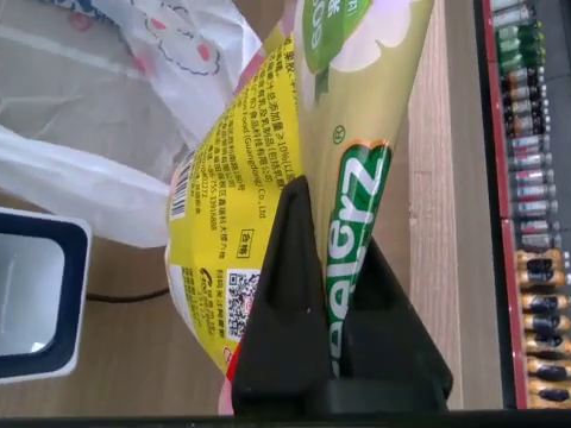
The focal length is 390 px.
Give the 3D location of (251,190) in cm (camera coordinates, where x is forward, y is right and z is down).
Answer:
(14.7, -1.3, -0.9)

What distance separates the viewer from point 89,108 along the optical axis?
1.080ft

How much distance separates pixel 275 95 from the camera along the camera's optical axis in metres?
0.130

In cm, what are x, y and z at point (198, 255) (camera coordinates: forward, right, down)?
(16.1, -3.6, 1.7)

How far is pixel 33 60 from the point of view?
11.50 inches

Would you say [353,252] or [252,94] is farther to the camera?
[252,94]

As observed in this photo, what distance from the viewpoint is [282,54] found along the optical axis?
12.7 centimetres

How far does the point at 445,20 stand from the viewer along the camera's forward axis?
24.3 cm

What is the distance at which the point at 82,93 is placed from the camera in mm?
323

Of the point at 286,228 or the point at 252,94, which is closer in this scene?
the point at 286,228

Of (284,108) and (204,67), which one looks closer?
(284,108)

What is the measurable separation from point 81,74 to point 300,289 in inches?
12.54

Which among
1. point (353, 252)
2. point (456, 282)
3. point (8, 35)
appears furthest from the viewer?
point (8, 35)

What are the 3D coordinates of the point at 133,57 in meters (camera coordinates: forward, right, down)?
(0.351, -0.138, -0.142)

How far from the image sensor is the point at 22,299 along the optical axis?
0.238m

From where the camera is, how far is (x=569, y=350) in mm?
1468

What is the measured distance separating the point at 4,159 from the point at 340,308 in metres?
0.222

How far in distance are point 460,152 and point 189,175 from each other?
0.549ft

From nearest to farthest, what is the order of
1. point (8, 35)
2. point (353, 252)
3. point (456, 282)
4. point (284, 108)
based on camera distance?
point (353, 252)
point (284, 108)
point (456, 282)
point (8, 35)

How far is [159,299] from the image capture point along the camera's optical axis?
13.18 inches

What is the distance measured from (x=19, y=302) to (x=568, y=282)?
1.791m

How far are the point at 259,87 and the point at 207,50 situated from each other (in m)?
0.233

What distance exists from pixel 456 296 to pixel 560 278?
5.419ft
